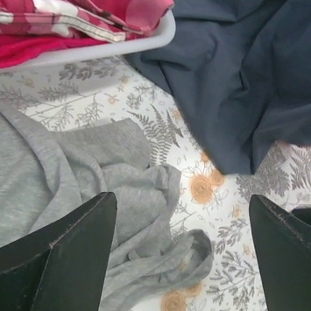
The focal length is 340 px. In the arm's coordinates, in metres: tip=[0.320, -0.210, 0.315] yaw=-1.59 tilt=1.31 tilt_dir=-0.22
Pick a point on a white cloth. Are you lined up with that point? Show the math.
White cloth: pixel (200, 186)
Where the gripper would land if lowered vertically: (21, 251)
Offset right in the image ~ 0.242 m
Offset up in the image ~ 0.115 m
Image right, in the arm's axes = (cos(yaw), sin(yaw)) = (cos(-1.59), sin(-1.59)) = (-0.019, -1.000)
Image up, in the arm's axes = (-sin(yaw), cos(yaw)) = (1.000, -0.019)
Move = offset right * image right + offset up * image up = 0.242 * (-0.019, -1.000) + 0.115 * (1.000, -0.019) = (0.110, -0.244) m
Goal = tip + move = (0.320, -0.210) + (0.110, -0.244) = (0.430, -0.454) m
Distance to move = sqrt(0.110**2 + (-0.244)**2) = 0.268 m
Lined up (within 0.02 m)? 0.268 >= 0.02, so no
